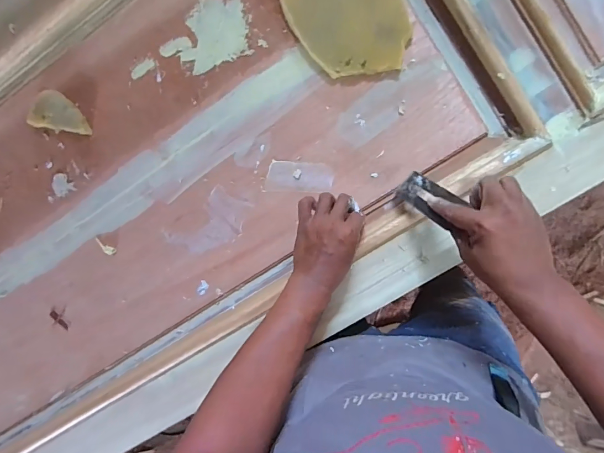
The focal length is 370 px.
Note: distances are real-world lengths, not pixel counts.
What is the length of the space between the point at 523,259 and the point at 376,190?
0.229m

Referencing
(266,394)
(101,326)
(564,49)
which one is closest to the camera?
(266,394)

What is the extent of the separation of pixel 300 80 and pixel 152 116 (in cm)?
24.6

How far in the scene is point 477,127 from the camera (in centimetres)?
56.2

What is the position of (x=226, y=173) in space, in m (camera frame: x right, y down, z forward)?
(-0.123, -0.086, 0.594)

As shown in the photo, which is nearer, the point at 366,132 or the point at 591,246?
the point at 366,132

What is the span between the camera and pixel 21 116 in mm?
603

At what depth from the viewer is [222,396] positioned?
39.9 cm

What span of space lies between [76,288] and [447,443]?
0.609 m

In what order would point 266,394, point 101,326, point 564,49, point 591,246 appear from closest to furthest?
1. point 266,394
2. point 564,49
3. point 101,326
4. point 591,246

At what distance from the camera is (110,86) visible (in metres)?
0.596

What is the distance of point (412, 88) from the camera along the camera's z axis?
55.9 cm

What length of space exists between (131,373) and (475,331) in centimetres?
59.3

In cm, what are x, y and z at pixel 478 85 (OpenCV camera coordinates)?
(25.7, -20.6, 56.0)

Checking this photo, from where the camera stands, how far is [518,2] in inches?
21.11

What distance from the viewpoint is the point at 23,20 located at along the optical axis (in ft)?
1.906

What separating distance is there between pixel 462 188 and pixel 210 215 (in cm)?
38.5

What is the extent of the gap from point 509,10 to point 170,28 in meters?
0.501

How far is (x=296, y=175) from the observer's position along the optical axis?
58.1 cm

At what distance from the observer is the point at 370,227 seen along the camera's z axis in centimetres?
58.7

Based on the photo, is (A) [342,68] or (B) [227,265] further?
(B) [227,265]

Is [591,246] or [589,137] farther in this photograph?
[591,246]

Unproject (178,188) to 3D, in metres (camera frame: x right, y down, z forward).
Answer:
(-0.204, -0.063, 0.606)
